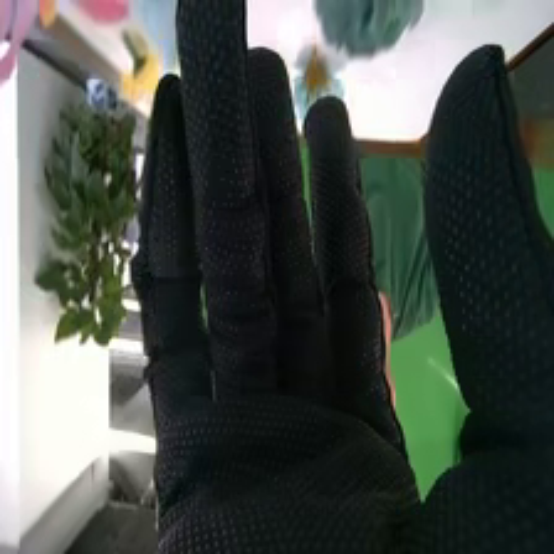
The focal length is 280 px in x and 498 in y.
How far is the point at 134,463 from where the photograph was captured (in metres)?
2.84

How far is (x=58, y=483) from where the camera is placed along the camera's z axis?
225.9cm

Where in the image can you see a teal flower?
(367, 23)

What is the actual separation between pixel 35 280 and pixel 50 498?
1.05m

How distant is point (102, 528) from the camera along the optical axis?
2.55m

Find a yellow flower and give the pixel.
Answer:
[139, 75]

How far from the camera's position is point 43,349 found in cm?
201.1

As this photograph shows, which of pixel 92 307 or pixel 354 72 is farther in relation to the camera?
pixel 92 307

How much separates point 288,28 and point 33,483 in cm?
281.9

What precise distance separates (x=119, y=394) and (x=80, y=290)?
3.696 feet

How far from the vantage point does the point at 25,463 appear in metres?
2.00

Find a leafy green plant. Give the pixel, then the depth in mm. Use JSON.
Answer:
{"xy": [90, 216], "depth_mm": 2065}

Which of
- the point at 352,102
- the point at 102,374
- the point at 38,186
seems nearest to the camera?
the point at 352,102

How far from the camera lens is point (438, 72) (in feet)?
0.57

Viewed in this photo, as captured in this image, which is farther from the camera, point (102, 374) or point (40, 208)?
point (102, 374)

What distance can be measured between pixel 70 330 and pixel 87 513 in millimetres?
1129

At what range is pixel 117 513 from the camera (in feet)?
8.69

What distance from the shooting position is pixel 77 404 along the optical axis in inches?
92.83

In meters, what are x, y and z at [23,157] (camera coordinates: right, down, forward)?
(-1.578, -0.410, 1.707)

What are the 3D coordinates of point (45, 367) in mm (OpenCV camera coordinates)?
(-1732, 384, 2050)
